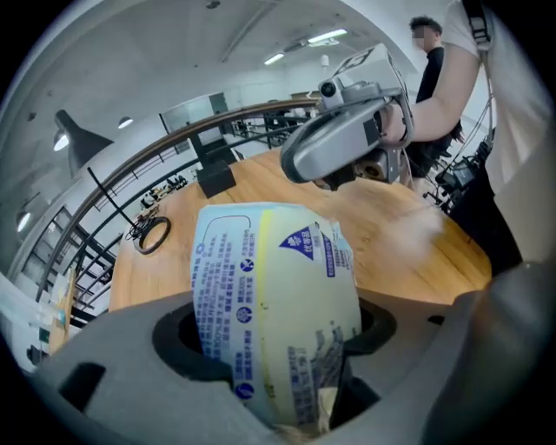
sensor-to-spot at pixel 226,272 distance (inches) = 3.3
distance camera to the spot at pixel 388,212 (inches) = 10.7
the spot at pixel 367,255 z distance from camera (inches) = 8.5
